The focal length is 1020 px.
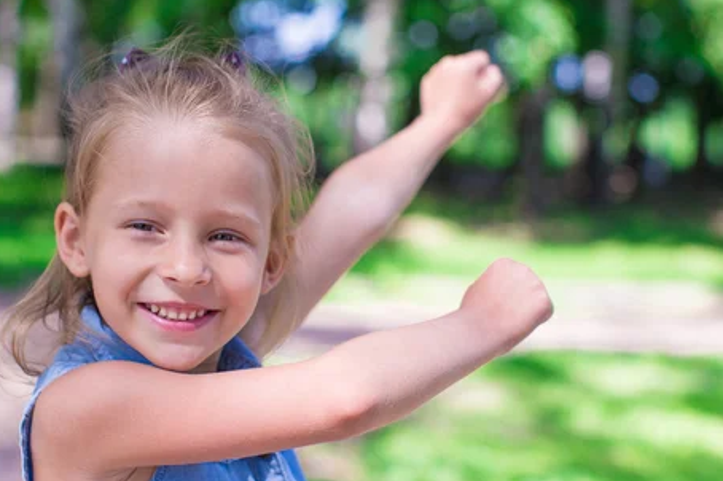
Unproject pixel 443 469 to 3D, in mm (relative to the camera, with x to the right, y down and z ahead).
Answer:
(339, 946, 4233)

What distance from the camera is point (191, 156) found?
1245 millimetres

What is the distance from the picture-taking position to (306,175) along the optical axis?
5.20ft

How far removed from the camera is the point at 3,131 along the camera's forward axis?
19.4 metres

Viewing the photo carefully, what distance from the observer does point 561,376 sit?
19.8 feet

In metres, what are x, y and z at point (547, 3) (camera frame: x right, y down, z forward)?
(2.24, -2.86, 12.47)

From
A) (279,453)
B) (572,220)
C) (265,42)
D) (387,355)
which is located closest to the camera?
(387,355)

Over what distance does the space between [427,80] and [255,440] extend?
0.96 m

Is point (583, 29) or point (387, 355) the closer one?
point (387, 355)

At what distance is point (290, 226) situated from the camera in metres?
1.49

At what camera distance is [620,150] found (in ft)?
81.3

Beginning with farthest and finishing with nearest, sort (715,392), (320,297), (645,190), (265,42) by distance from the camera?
1. (645,190)
2. (265,42)
3. (715,392)
4. (320,297)

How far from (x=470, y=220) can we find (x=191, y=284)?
1533cm

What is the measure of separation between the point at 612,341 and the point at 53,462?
22.4ft

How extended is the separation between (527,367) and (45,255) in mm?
4855

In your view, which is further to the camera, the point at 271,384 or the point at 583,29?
the point at 583,29

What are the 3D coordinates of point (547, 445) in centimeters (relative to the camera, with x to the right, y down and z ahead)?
(85, 94, 470)

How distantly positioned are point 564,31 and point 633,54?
707 centimetres

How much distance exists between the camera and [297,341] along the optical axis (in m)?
6.56

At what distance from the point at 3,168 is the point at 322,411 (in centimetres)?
1956

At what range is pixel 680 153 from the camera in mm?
61225

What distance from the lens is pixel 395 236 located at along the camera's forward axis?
13123 millimetres

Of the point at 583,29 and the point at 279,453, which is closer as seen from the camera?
the point at 279,453
